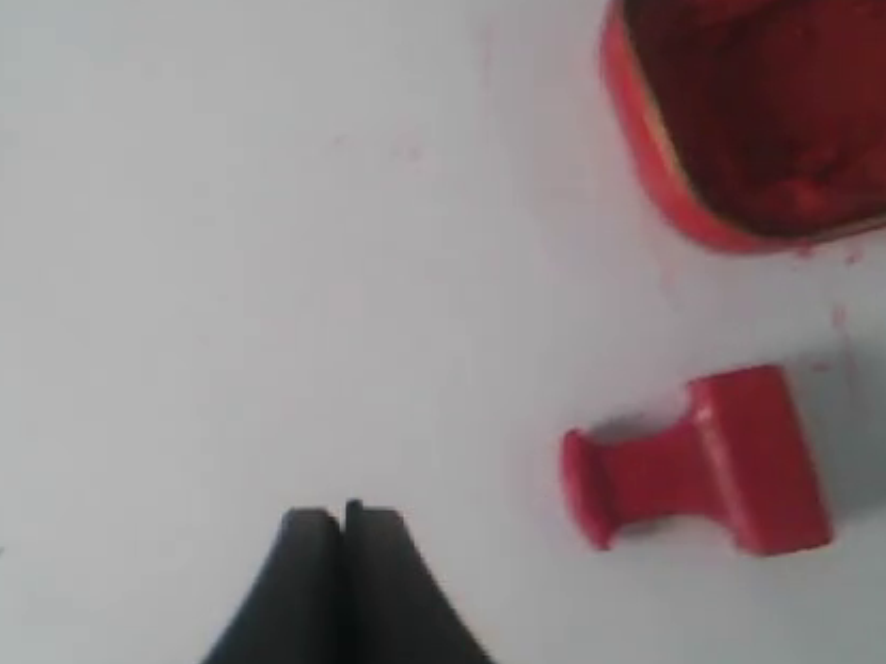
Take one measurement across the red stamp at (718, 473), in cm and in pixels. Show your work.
True size ≈ 5.3 cm
Opposite edges: (572, 516), (808, 448)
Size in pixels = sqrt((808 - 572)^2 + (516 - 448)^2) = 246 px
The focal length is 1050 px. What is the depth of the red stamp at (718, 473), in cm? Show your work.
Depth = focal length * true size / size in pixels = 1050 * 5.3 / 246 = 22.6 cm
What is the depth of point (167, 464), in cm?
24.8
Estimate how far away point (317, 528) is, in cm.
10.8
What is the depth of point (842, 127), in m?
0.269
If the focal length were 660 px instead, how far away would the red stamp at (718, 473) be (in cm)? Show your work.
Depth = focal length * true size / size in pixels = 660 * 5.3 / 246 = 14.2 cm
